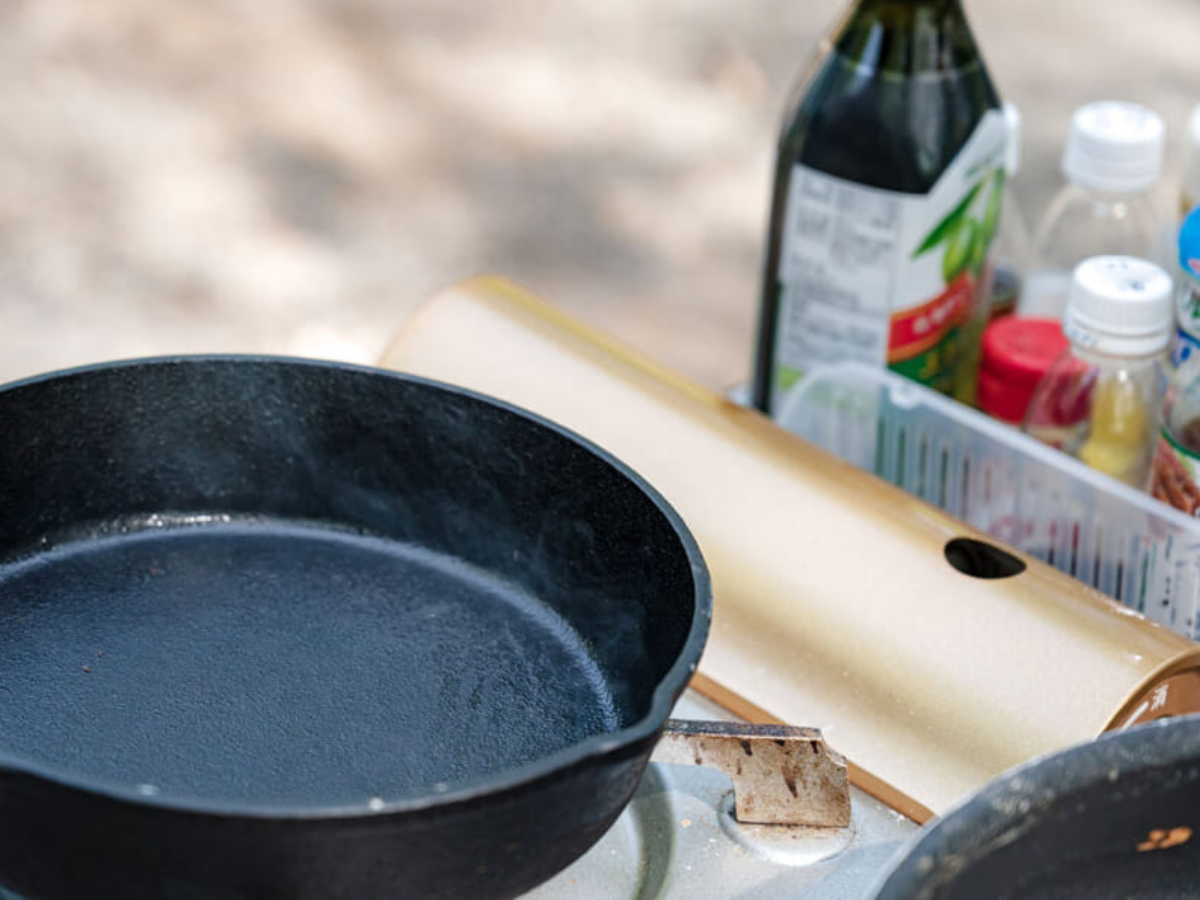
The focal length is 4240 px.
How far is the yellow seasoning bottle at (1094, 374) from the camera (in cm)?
136.8
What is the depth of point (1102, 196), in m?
1.433
